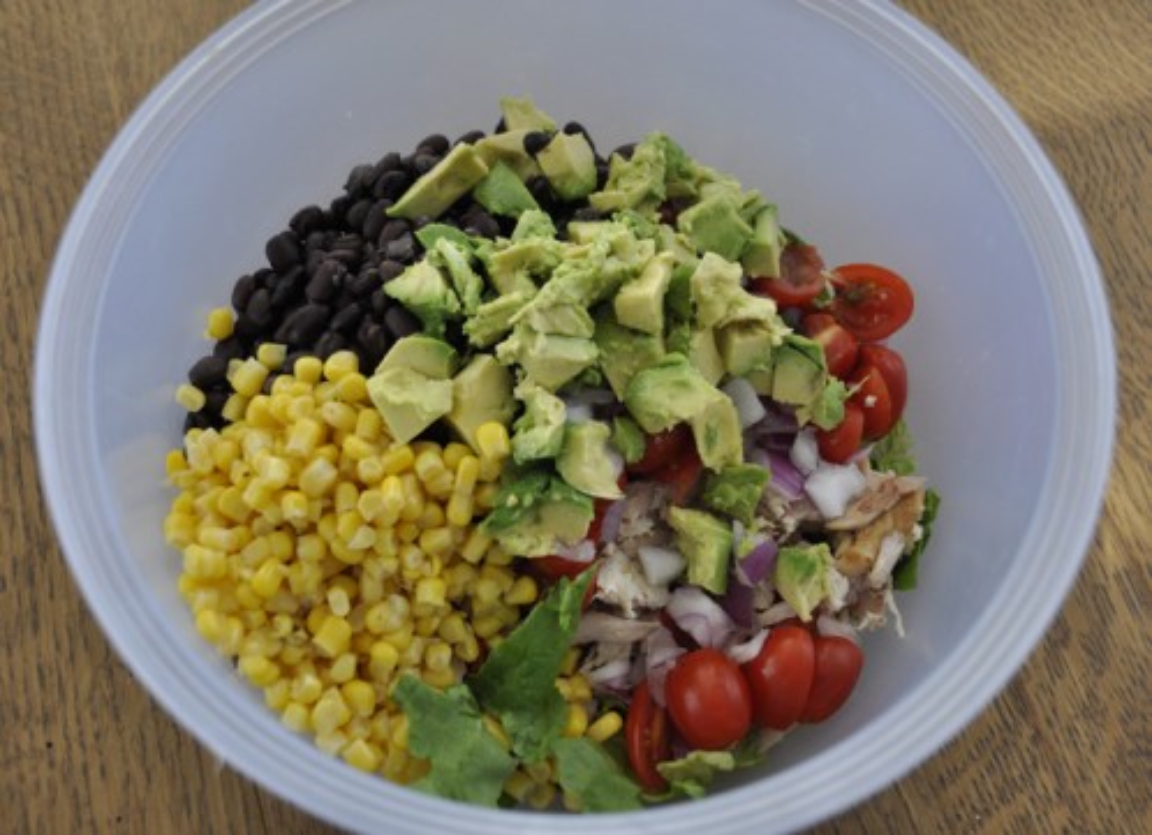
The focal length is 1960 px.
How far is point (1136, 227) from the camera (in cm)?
56.3
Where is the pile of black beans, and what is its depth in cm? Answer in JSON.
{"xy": [348, 271], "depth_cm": 52.9}
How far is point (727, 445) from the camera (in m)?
0.510
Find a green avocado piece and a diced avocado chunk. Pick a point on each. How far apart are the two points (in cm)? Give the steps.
Green avocado piece: at (442, 183), depth ≈ 53.7 cm
Diced avocado chunk: at (690, 405), depth ≈ 49.6 cm
Gap across the image ≈ 9.0 cm
Depth gap = 53.7 − 49.6 = 4.1 cm
Total distance = √(gap across the image² + depth gap²) = √(9.0² + 4.1²) = 9.9 cm
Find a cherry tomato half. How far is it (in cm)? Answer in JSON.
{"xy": [646, 739], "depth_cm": 50.9}
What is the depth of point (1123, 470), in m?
0.542
